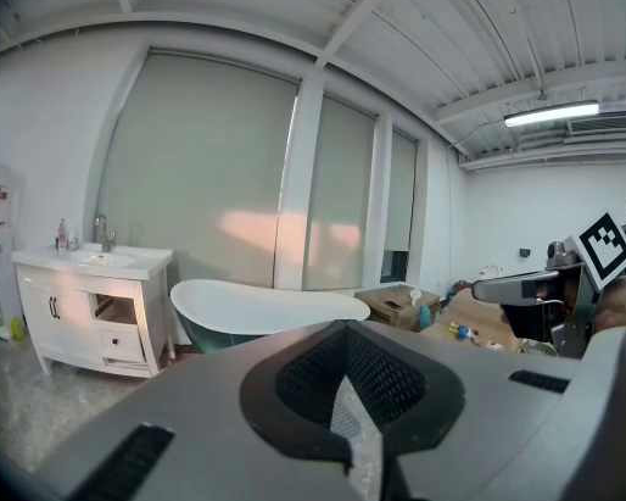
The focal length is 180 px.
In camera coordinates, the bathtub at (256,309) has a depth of 1.3 m.
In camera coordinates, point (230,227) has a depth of 1.5 m.
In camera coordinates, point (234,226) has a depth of 1.5 m.
